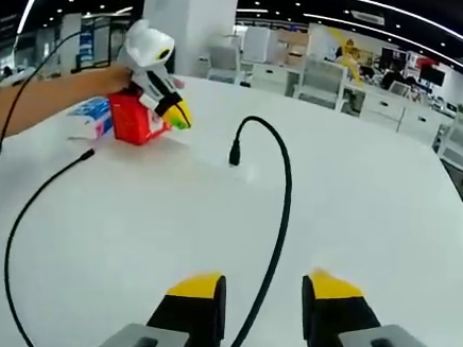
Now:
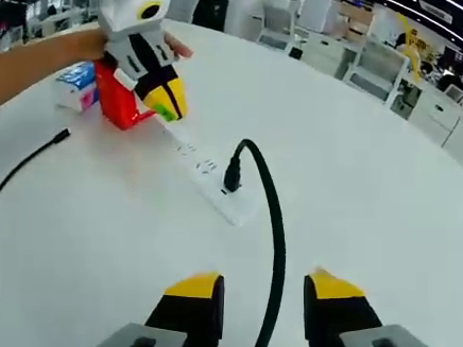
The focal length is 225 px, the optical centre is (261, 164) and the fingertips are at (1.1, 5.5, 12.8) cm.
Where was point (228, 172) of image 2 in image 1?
[232, 151]
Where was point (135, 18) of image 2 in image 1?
[155, 57]
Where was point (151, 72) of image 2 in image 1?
[166, 96]
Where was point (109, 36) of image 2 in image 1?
[135, 70]
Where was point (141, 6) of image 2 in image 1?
[161, 48]
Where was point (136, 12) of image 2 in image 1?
[157, 52]
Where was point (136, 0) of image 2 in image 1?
[158, 43]
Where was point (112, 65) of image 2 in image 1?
[135, 93]
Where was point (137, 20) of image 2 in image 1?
[156, 59]
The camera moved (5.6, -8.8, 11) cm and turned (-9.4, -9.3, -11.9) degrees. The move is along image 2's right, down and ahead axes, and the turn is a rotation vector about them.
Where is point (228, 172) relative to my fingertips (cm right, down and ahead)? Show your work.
Match in image 1: (232, 151)
Lens distortion: small
Without the rotation = (232, 151) rotated by (9.4, 9.3, 11.9) degrees = (275, 112)
Disparity in y = 112 - 172 = -60 px
Pixels from centre = 112 - 164 = -52 px
Depth = (focal length · move down - pixels from centre · move ahead) / disparity = (225 · (-8.8) - (-52) · 11) / (-60) = (-1980 - (-572)) / (-60) = -1408 / (-60) = 23.5 cm
Right of the camera = (x - centre x) · depth / focal length = (228 - 261) · 23.5 / 225 = -3.4 cm
Down from the camera = (y - centre y) · depth / focal length = (172 - 164) · 23.5 / 225 = 0.8 cm
Offset = (right, down, depth) - fingertips = (-3.4, 0.8, 23.5) - (1.1, 5.5, 12.8) = (-4.5, -4.7, 10.7) cm
Between the fingers? no
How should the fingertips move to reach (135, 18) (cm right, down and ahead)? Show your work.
Match in image 1: (155, 57)
Lens distortion: too large to triangulate
Depth ≈ 17.1 cm
Right of the camera ≈ -13.2 cm
Down from the camera ≈ -15.4 cm
Offset = (right, down, depth) - fingertips = (-13.2, -15.4, 17.1) - (1.1, 5.5, 12.8) = (-14.3, -20.9, 4.3) cm
Between the fingers? no
